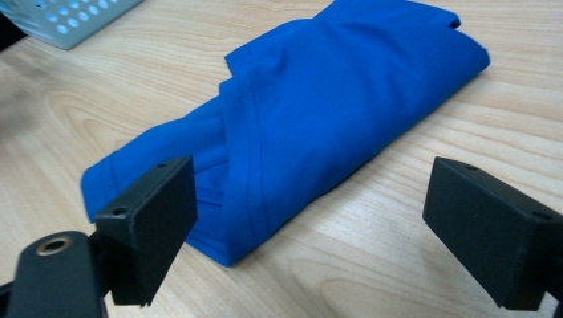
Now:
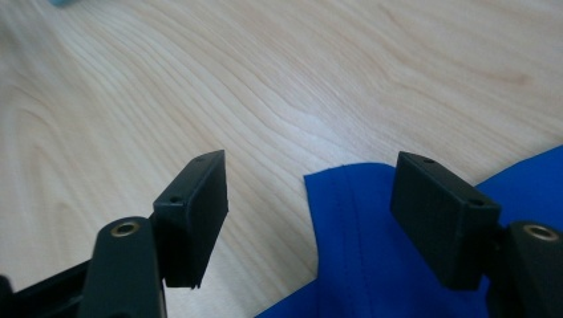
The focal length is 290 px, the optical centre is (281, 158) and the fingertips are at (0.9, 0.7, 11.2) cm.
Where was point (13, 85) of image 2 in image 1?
[46, 88]
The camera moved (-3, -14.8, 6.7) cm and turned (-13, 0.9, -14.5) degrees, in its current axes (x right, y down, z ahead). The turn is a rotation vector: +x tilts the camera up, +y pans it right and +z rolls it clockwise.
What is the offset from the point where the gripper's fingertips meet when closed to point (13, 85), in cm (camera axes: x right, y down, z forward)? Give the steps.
Same point in image 1: (46, 88)
Lens distortion: small
With the camera's turn undone = (46, 88) rotated by (13, -0.9, 14.5) degrees = (48, -55)
Disparity in y = -55 - 85 = -140 px
Pixels from centre = -55 - 158 = -213 px
Depth = (focal length * move down - pixels from centre * move ahead) / disparity = (290 * (-14.8) - (-213) * 6.7) / (-140) = (-4292 - (-1427.1)) / (-140) = -2864.9 / (-140) = 20.5 cm
Right of the camera: about -19.1 cm
Down from the camera: about -5.2 cm
Offset = (right, down, depth) - fingertips = (-19.1, -5.2, 20.5) - (0.9, 0.7, 11.2) = (-20.0, -5.9, 9.3) cm
Between the fingers? no
